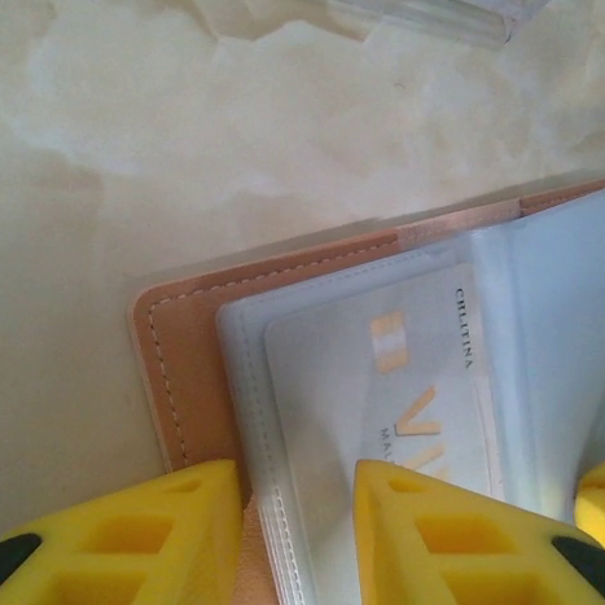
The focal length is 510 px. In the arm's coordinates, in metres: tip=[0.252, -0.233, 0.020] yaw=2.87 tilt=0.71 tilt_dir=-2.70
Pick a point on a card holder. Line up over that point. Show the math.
Card holder: pixel (185, 362)
Where the gripper would land: (281, 477)
Offset right in the image ~ -0.018 m
Offset up in the image ~ 0.023 m
Image right, in the arm's axes = (cos(yaw), sin(yaw)) = (cos(2.87), sin(2.87)) = (-0.963, 0.268)
Image up, in the arm's axes = (-sin(yaw), cos(yaw)) = (-0.268, -0.963)
Move = offset right * image right + offset up * image up = -0.018 * (-0.963, 0.268) + 0.023 * (-0.268, -0.963) = (0.011, -0.027) m
Goal = tip + move = (0.252, -0.233) + (0.011, -0.027) = (0.263, -0.260) m
Distance to move = sqrt(0.011**2 + (-0.027)**2) = 0.029 m
Lined up to begin with (within 0.02 m)? 0.029 >= 0.02, so no
